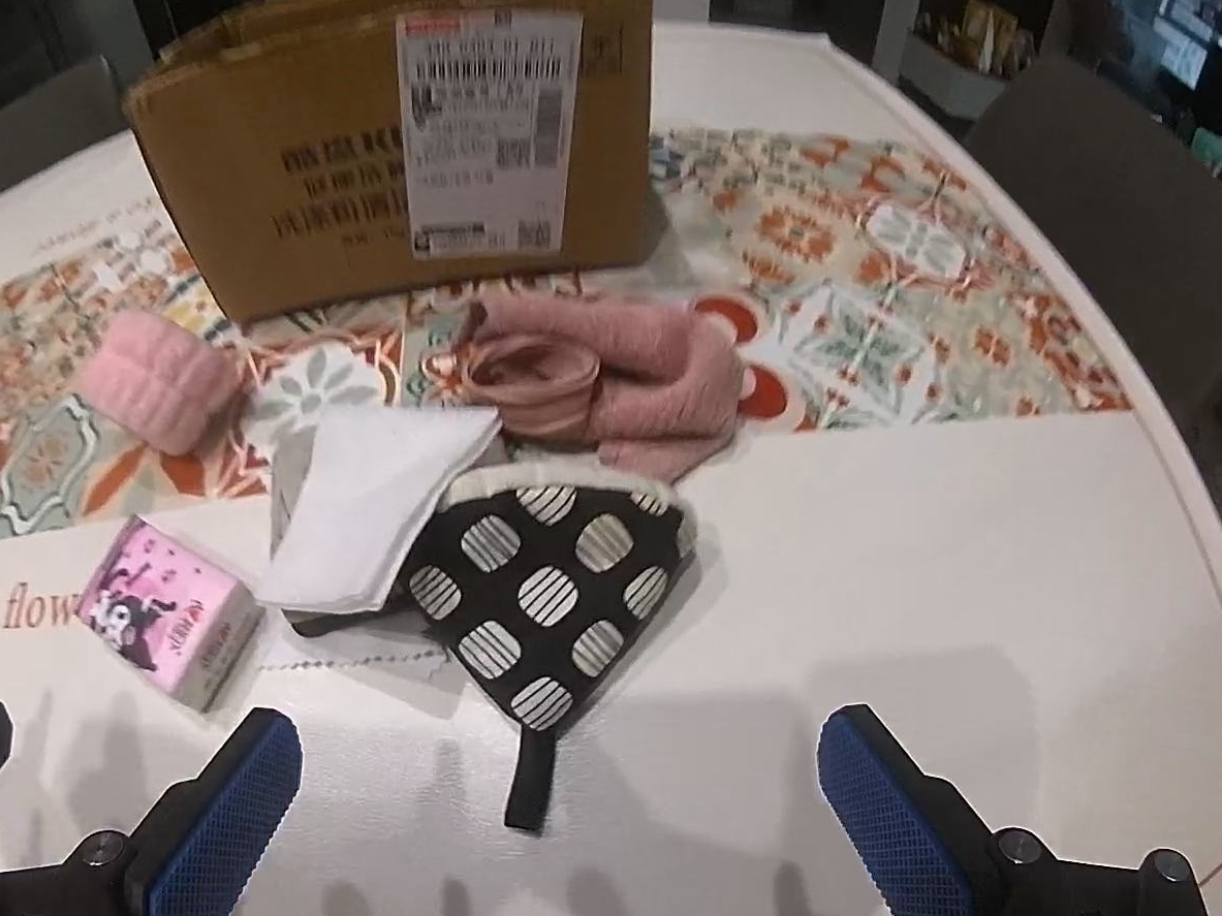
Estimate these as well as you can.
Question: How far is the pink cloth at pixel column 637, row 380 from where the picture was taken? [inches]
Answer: 10.0 in

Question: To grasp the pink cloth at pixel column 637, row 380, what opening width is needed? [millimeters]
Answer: 60 mm

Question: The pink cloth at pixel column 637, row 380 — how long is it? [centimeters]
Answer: 10.6 cm

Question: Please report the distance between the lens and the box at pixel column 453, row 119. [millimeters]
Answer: 230 mm

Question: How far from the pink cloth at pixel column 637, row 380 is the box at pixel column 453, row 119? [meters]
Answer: 0.140 m

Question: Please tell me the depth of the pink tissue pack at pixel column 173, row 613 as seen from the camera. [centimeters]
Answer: 20.3 cm

